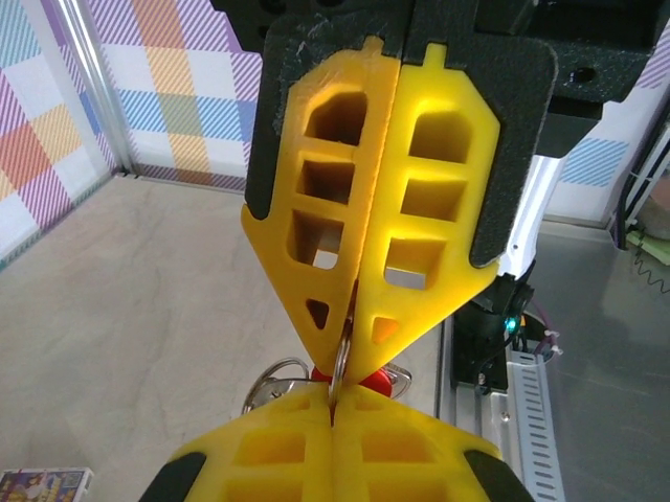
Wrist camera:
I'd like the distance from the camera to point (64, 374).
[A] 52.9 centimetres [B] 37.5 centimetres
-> [A] 52.9 centimetres
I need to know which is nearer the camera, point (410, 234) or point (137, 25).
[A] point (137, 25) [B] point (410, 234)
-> [B] point (410, 234)
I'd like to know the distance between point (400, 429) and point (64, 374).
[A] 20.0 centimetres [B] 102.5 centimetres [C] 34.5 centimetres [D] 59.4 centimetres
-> [D] 59.4 centimetres
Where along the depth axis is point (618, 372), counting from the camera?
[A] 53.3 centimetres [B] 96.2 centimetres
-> [A] 53.3 centimetres
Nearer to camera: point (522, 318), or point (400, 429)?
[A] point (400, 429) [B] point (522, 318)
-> [A] point (400, 429)
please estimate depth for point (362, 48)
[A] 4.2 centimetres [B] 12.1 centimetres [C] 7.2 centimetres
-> [C] 7.2 centimetres
